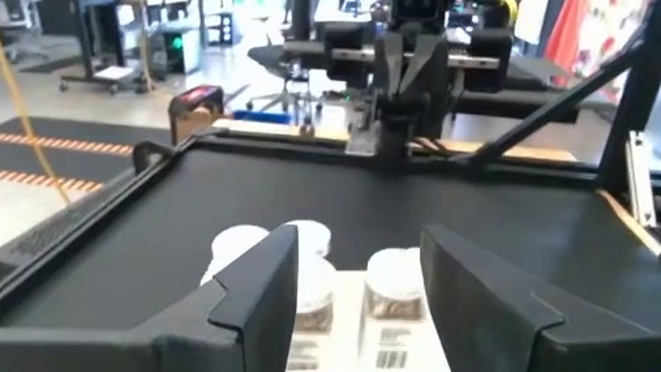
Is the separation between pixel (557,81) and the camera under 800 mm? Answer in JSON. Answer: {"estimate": false}
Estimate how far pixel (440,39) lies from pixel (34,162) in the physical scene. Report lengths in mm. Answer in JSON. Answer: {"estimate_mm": 2992}
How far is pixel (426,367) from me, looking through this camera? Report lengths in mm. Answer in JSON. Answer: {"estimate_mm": 276}
